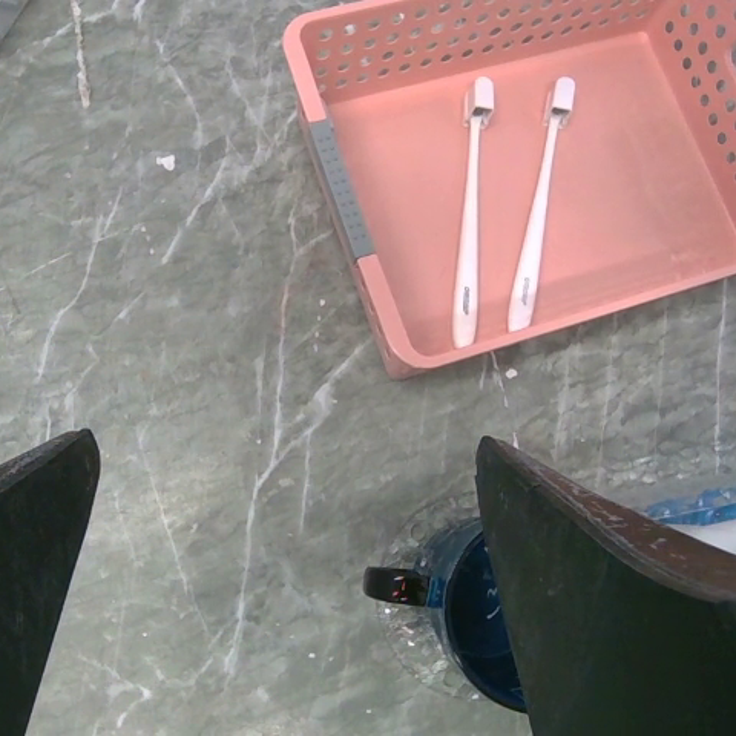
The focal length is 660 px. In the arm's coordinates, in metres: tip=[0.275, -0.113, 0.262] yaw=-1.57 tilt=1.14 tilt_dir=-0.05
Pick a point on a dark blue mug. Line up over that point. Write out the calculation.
Dark blue mug: at (450, 586)
Spot straight below the gripper: (253, 507)
Offset right in the image ≈ 0.089 m
Offset up in the image ≈ -0.039 m
Image right, in the arm's axes = (cos(yaw), sin(yaw)) = (cos(-1.57), sin(-1.57)) = (0.001, -1.000)
Image up, in the arm's axes = (-sin(yaw), cos(yaw)) = (1.000, 0.001)
Move = offset right · image right + offset up · image up = 0.089 · (0.001, -1.000) + (-0.039) · (1.000, 0.001) = (-0.039, -0.089) m
Target = tip + move = (0.275, -0.113) + (-0.039, -0.089) = (0.236, -0.202) m
Distance to move = √((-0.039)² + (-0.089)²) = 0.097 m
Lined up already (within 0.02 m)? 0.097 ≥ 0.02, so no
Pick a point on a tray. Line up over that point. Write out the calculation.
Tray: at (684, 203)
Spot straight below the gripper: (253, 507)
Offset right in the image ≈ 0.289 m
Offset up in the image ≈ 0.208 m
Image right, in the arm's axes = (cos(yaw), sin(yaw)) = (cos(-1.57), sin(-1.57)) = (0.001, -1.000)
Image up, in the arm's axes = (-sin(yaw), cos(yaw)) = (1.000, 0.001)
Move = offset right · image right + offset up · image up = 0.289 · (0.001, -1.000) + 0.208 · (1.000, 0.001) = (0.208, -0.289) m
Target = tip + move = (0.275, -0.113) + (0.208, -0.289) = (0.483, -0.402) m
Distance to move = √(0.208² + (-0.289)²) = 0.356 m
Lined up already (within 0.02 m)? 0.356 ≥ 0.02, so no
